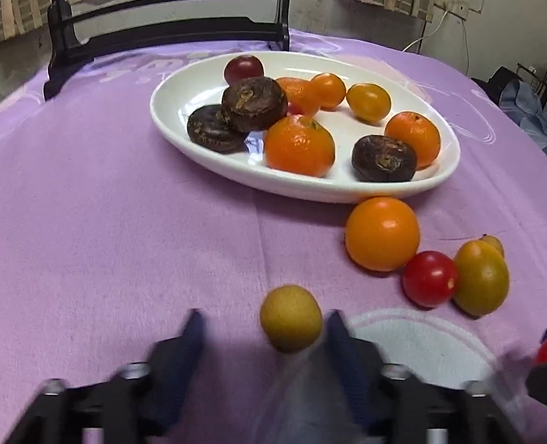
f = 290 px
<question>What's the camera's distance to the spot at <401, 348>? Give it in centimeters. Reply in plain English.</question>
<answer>In this image, the depth of the spot at <401, 348> is roughly 11.9 centimeters.</answer>
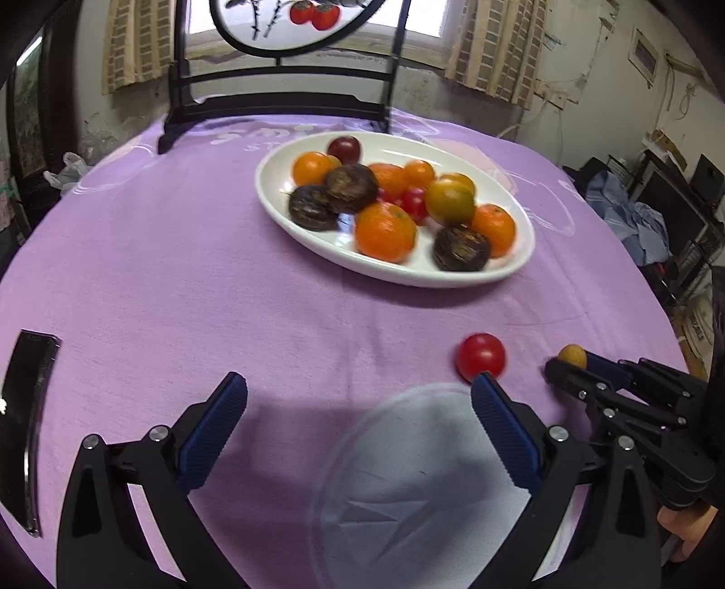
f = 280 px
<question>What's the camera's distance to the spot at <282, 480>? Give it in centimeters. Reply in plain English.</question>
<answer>In this image, the depth of the spot at <282, 480> is roughly 10.6 centimeters.</answer>
